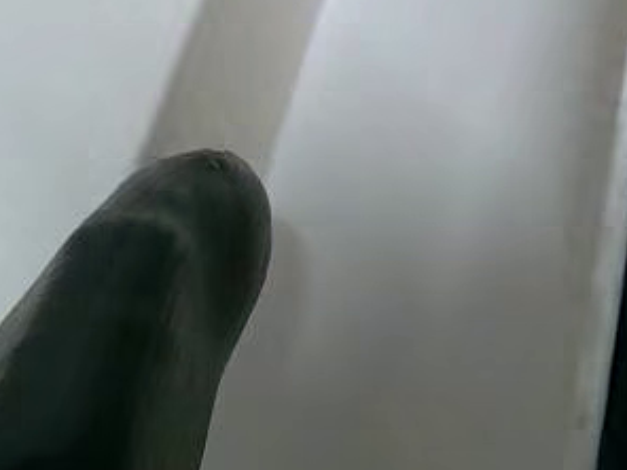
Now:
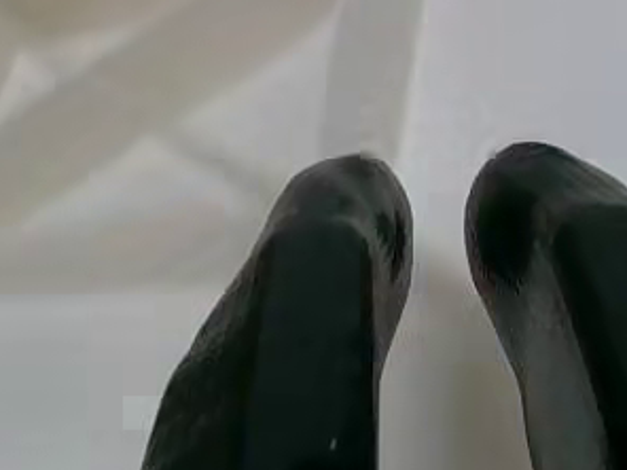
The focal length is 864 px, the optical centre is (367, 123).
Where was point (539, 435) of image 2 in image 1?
on the gripper
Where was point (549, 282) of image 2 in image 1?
on the gripper
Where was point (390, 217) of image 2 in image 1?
on the gripper
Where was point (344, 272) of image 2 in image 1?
on the gripper
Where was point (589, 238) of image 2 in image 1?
on the gripper
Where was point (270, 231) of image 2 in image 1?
on the gripper
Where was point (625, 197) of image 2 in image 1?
on the gripper
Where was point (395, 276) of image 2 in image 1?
on the gripper
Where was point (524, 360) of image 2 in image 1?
on the gripper
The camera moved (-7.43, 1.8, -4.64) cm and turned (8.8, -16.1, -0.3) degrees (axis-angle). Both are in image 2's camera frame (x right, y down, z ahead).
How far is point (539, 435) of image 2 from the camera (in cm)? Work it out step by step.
In image 1: it moves with the camera, so can't triangulate
Depth by eye ~ 7.9 cm
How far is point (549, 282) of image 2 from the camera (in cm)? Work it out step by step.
In image 1: it moves with the camera, so can't triangulate
Depth by eye ~ 7.3 cm
